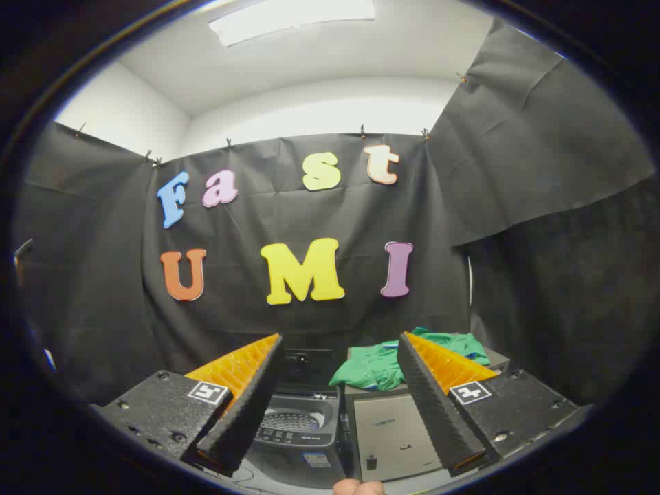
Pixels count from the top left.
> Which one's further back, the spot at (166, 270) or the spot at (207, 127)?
The spot at (207, 127)
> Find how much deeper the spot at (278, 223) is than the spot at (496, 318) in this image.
33.0 centimetres
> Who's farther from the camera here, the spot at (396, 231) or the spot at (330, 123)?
The spot at (330, 123)
